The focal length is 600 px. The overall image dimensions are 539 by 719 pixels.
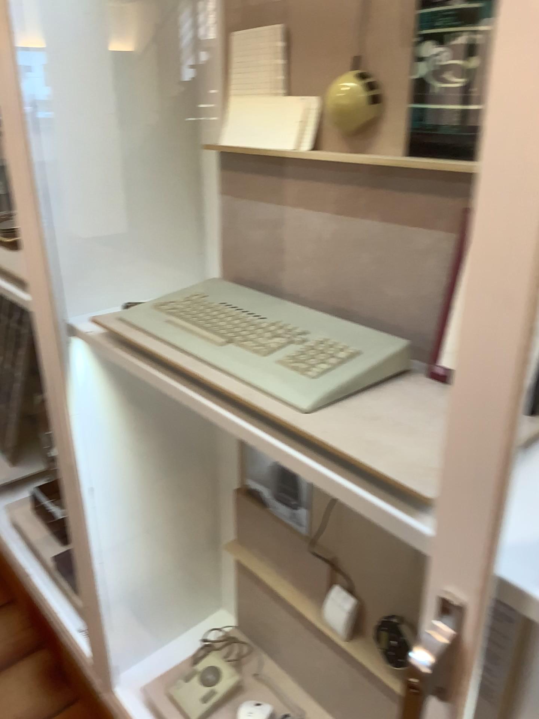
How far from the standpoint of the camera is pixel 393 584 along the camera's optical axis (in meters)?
1.15

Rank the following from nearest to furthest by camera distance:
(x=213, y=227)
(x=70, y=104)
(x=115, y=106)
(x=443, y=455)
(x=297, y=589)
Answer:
(x=443, y=455)
(x=297, y=589)
(x=70, y=104)
(x=115, y=106)
(x=213, y=227)

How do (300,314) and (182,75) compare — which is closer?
(300,314)

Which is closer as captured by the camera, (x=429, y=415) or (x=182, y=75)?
(x=429, y=415)

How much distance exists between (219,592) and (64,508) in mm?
485

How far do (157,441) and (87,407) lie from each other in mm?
207

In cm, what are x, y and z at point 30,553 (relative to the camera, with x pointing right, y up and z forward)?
(-79, -67, 199)

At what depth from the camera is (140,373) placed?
93cm

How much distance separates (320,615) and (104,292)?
75 cm

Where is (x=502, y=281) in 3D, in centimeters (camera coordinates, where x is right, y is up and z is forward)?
(22, 7, 56)

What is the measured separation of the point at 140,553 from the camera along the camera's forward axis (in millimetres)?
1479

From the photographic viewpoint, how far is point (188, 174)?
129 centimetres

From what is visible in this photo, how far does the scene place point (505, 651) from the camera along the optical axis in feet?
3.23

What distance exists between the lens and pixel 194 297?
3.46 ft

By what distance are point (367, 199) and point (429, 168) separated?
19 cm

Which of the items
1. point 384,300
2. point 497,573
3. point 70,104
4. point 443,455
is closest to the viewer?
point 443,455

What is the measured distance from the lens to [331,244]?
100 cm

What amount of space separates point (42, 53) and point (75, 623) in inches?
57.2

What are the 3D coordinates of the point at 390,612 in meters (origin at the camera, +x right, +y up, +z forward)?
(0.24, -0.50, 1.16)

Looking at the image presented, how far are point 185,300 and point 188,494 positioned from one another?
563 mm

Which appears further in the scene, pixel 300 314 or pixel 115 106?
pixel 115 106

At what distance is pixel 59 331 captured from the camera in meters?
1.16

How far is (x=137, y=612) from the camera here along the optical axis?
151 centimetres
